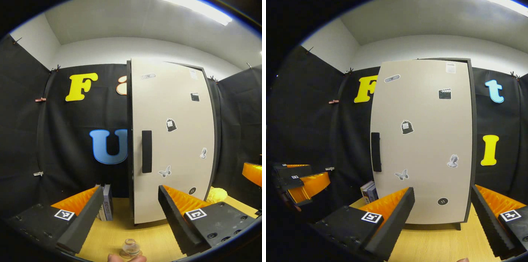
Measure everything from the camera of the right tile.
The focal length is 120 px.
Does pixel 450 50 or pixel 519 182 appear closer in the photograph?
pixel 519 182

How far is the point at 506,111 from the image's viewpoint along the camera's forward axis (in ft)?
2.25

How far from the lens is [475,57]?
0.84m

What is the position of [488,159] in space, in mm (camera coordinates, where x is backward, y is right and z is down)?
(-750, 729, 275)

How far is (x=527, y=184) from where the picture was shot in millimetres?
428

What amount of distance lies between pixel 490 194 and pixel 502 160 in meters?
1.00

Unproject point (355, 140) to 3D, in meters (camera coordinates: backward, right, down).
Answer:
(-1.082, -0.395, 0.089)

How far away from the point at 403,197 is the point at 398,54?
157.0cm

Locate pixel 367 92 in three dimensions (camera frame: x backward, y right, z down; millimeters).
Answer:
(-1143, -318, -425)

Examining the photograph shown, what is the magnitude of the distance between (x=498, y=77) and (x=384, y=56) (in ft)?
4.26

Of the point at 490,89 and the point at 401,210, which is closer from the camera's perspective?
the point at 401,210

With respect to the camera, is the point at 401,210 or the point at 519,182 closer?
the point at 401,210

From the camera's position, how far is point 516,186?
0.54m

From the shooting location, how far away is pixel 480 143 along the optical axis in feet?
2.57

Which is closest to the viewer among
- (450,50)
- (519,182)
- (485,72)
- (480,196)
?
(480,196)

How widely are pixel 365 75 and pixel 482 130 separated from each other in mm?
1306

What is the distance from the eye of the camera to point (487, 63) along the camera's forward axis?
2.595 ft

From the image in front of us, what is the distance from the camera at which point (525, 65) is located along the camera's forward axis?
57.7 centimetres

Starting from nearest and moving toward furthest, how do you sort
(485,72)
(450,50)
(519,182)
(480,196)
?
(480,196)
(519,182)
(485,72)
(450,50)

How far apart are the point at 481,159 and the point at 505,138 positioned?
294 mm

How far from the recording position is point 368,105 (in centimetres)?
113.2

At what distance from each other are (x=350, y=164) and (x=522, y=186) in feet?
5.07

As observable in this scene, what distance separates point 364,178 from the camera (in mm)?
1049
